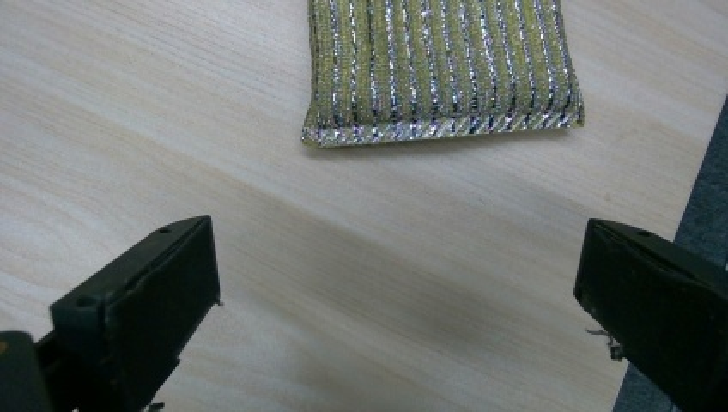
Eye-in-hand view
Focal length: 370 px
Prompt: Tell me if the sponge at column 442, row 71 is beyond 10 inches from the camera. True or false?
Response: false

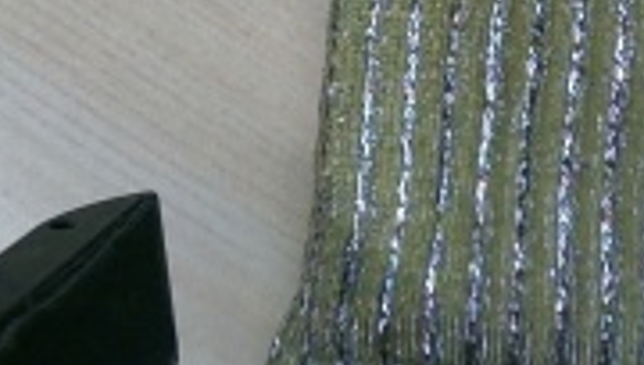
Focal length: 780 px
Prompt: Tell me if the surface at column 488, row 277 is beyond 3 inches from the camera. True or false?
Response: true

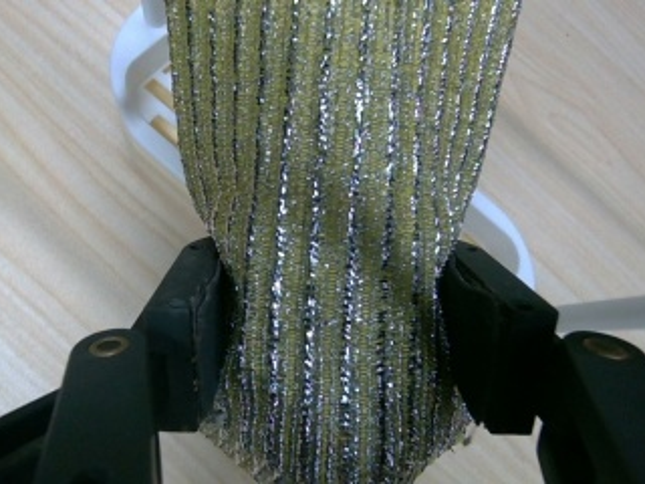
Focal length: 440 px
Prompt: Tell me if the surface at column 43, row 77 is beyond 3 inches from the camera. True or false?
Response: true

